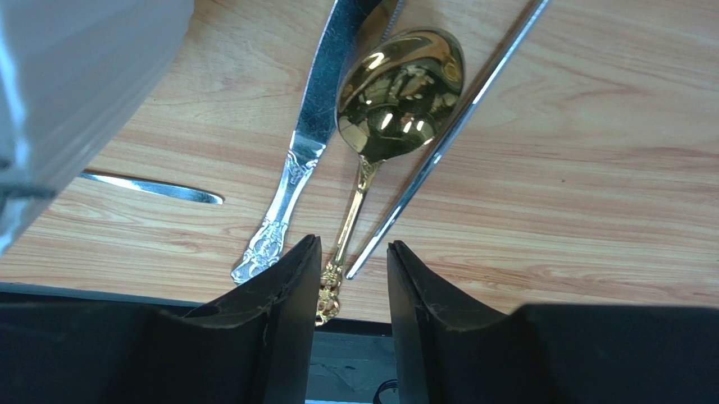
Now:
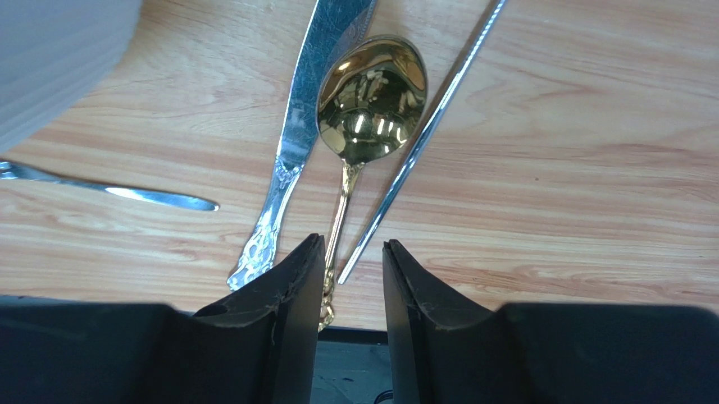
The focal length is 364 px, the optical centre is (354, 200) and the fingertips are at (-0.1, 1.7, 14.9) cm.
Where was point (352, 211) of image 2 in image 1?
[366, 207]
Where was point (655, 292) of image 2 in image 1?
[666, 293]
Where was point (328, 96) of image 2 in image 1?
[354, 91]
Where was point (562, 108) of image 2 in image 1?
[601, 108]
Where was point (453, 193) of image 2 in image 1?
[473, 193]
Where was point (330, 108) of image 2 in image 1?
[354, 103]
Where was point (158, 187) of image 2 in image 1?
[158, 178]
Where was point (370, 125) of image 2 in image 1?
[396, 123]
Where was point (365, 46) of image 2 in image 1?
[400, 37]
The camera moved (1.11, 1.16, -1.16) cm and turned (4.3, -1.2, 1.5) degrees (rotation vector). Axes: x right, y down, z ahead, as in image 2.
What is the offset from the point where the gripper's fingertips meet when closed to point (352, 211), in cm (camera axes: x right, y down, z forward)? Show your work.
Same point in image 1: (366, 207)
Lens distortion: small
With the camera's turn undone = (366, 207) rotated by (-4.3, 1.2, -1.5) degrees = (374, 234)
Parallax in y = 234 - 211 = 23 px
Pixels from centre = 234 - 200 = 34 px
Depth = (focal length * move down - pixels from centre * move ahead) / parallax = (364 * 1.16 - 34 * (-1.16)) / 23 = (422.24 - (-39.44)) / 23 = 461.68 / 23 = 20.1 cm
Right of the camera = (x - centre x) * depth / focal length = (352 - 354) * 20.1 / 364 = -0.1 cm
Down from the camera = (y - centre y) * depth / focal length = (211 - 200) * 20.1 / 364 = 0.6 cm
From the fingertips = (right, down, depth) - fingertips = (-0.1, 0.6, 20.1) - (-0.1, 1.7, 14.9) = (0.0, -1.1, 5.2) cm
Between the fingers? no
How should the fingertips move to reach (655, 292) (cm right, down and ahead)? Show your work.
Same point in image 1: (666, 293)
Lens distortion: small
With the camera's turn undone = (666, 293) rotated by (-4.3, 1.2, -1.5) degrees = (689, 316)
Parallax in x = 689 - 655 = 34 px
Pixels from centre = 689 - 354 = 335 px
Depth = (focal length * move right - pixels from centre * move ahead) / parallax = (364 * 1.11 - 335 * (-1.16)) / 34 = (404.04 - (-388.6)) / 34 = 792.64 / 34 = 23.3 cm
Right of the camera ~ 19.6 cm
Down from the camera ~ 6.0 cm
From the fingertips = (right, down, depth) - fingertips = (19.6, 6.0, 23.3) - (-0.1, 1.7, 14.9) = (19.7, 4.3, 8.4) cm
Between the fingers? no
